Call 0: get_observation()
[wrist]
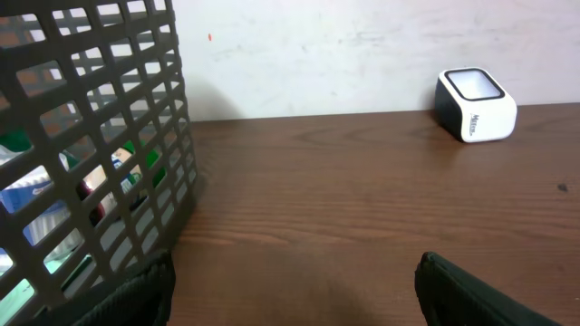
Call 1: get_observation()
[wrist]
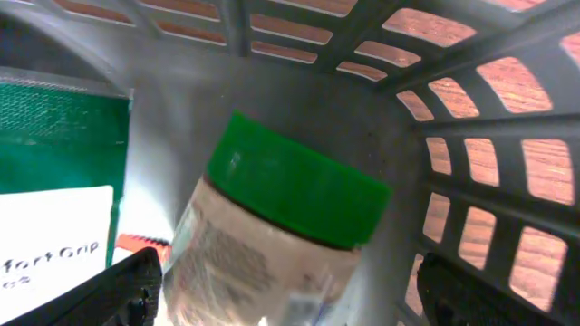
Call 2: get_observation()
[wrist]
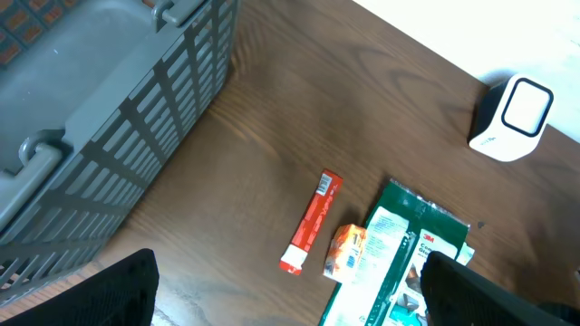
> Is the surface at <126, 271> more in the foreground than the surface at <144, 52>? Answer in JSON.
{"answer": true}
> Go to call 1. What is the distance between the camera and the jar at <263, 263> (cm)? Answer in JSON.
{"answer_cm": 8.6}
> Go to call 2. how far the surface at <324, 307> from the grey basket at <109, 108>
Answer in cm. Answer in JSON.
{"answer_cm": 36.0}
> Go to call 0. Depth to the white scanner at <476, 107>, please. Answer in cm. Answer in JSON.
{"answer_cm": 43.9}
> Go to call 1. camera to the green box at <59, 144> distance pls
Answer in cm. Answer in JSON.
{"answer_cm": 11.7}
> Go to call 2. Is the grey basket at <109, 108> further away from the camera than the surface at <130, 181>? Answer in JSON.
{"answer": false}
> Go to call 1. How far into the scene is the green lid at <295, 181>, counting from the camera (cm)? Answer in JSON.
{"answer_cm": 8.7}
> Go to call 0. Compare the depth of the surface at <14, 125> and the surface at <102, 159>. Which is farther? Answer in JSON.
{"answer": "surface at <102, 159>"}
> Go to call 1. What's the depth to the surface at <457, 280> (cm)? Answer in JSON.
{"answer_cm": 7.4}
